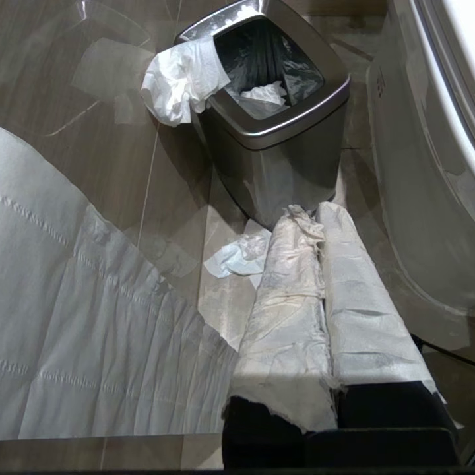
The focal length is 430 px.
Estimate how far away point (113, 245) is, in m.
0.236
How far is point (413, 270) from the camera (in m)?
0.726
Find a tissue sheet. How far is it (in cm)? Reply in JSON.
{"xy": [29, 337], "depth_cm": 16.7}
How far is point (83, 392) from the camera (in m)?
0.209
